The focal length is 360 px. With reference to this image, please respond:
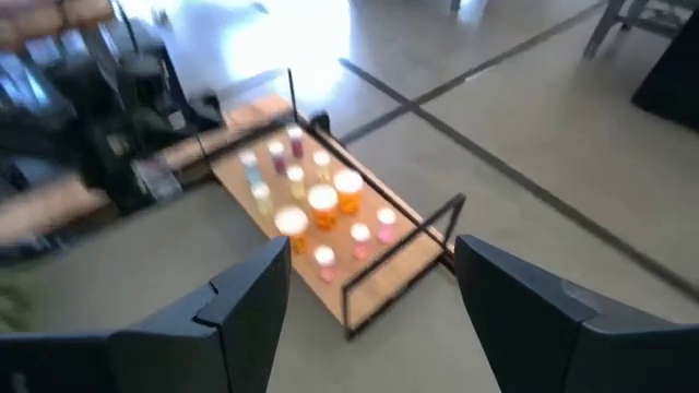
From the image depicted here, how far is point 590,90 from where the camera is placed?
7.690 feet

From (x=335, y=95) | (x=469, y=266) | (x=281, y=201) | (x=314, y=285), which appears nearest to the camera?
(x=469, y=266)

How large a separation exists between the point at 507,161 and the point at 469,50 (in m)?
1.207

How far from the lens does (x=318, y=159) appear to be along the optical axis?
630 millimetres

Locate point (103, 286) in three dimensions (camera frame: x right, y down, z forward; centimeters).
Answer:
(-39.3, 14.5, 57.0)

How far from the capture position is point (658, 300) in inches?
54.89

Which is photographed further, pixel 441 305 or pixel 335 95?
pixel 335 95

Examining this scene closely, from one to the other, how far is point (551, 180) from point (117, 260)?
1896 mm

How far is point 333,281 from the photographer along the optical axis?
1.738 ft

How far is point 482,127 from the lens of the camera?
212.3 cm

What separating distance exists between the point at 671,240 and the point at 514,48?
1.755 metres

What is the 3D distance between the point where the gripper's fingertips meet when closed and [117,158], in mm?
428

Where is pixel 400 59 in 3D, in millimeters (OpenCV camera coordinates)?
(388, -1013, 2647)

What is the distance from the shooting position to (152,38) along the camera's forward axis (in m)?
1.702

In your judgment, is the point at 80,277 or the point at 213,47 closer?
the point at 80,277

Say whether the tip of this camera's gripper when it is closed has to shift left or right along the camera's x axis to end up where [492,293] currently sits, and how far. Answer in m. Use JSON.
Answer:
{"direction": "right", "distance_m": 0.024}

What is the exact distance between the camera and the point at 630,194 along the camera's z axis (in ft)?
5.754

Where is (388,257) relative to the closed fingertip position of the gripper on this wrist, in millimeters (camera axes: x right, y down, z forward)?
(37, 54, 317)

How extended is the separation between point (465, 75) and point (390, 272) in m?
2.297

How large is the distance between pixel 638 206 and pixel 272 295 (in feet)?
7.044

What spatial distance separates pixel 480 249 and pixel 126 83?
1.610 feet

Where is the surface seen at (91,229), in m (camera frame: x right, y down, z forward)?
(-0.462, 0.060, 0.639)

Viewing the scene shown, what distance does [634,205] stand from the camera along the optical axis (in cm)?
170.7

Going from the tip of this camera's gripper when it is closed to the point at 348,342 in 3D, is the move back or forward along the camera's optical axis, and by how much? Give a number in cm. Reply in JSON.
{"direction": "forward", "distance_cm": 40.7}

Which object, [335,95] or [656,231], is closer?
[656,231]

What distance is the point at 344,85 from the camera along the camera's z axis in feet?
7.988

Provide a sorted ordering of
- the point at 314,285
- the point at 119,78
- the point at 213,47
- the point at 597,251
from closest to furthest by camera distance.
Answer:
the point at 119,78 < the point at 314,285 < the point at 597,251 < the point at 213,47
